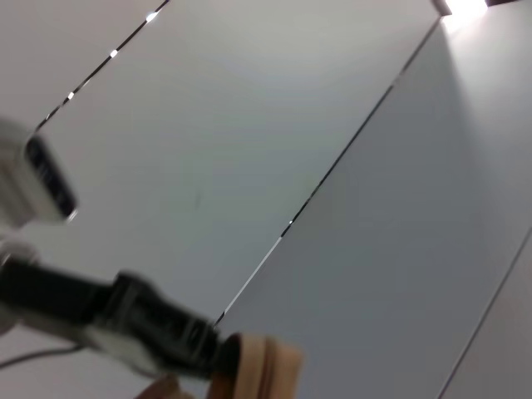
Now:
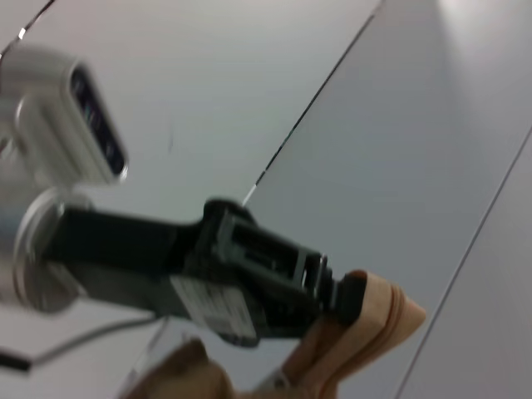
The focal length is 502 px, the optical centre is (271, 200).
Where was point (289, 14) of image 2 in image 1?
[316, 78]
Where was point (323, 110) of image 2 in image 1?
[348, 167]
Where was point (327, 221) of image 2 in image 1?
[350, 276]
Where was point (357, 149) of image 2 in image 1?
[380, 205]
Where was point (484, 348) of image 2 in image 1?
out of view
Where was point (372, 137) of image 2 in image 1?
[395, 194]
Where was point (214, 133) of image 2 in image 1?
[242, 188]
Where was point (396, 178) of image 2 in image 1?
[417, 235]
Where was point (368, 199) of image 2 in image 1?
[390, 256]
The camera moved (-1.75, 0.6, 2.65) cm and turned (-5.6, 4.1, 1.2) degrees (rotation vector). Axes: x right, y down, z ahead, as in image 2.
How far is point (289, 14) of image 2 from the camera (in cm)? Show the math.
Same point in image 1: (316, 78)
Lens distortion: small
Without the rotation = (316, 78) rotated by (5.6, -4.1, -1.2) degrees = (278, 25)
Parallax in x = 278 − 289 = -11 px
Pixels from centre = 278 − 271 = 7 px
Depth = (focal length × move right − pixels from centre × move ahead) / parallax = (502 × (-1.75) − 7 × 2.65) / (-11) = (-878.5 − 18.55) / (-11) = -897.05 / (-11) = 81.5 cm
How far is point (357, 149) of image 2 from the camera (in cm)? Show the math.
Same point in image 1: (380, 205)
Lens distortion: small
Without the rotation = (380, 205) rotated by (5.6, -4.1, -1.2) degrees = (343, 154)
Parallax in x = 343 − 357 = -14 px
Pixels from centre = 343 − 271 = 72 px
Depth = (focal length × move right − pixels from centre × move ahead) / parallax = (502 × (-1.75) − 72 × 2.65) / (-14) = (-878.5 − 190.8) / (-14) = -1069.3 / (-14) = 76.4 cm
